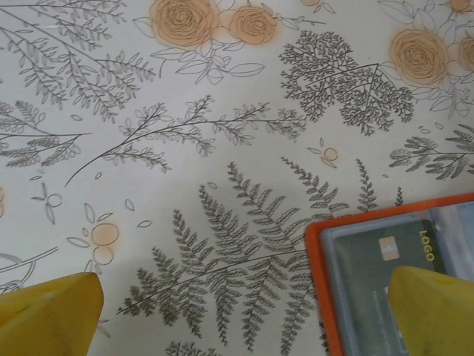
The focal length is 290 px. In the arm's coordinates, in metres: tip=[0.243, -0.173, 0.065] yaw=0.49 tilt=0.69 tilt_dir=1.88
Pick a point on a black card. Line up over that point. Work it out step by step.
Black card: pixel (385, 259)
Going straight down, the gripper lands at: (229, 270)
Gap right in the picture ≈ 0.077 m
Gap up in the picture ≈ 0.004 m
Picture right, in the arm's axes = (cos(yaw), sin(yaw)) = (cos(0.49), sin(0.49)) = (0.882, 0.471)
Picture up, in the arm's axes = (-sin(yaw), cos(yaw)) = (-0.471, 0.882)
Move = gap right × picture right + gap up × picture up = 0.077 × (0.882, 0.471) + 0.004 × (-0.471, 0.882) = (0.066, 0.040) m
Goal = tip + move = (0.243, -0.173) + (0.066, 0.040) = (0.309, -0.133) m
Distance to move = √(0.066² + 0.040²) = 0.077 m
Lined up before moving (within 0.02 m)? 0.077 ≥ 0.02, so no
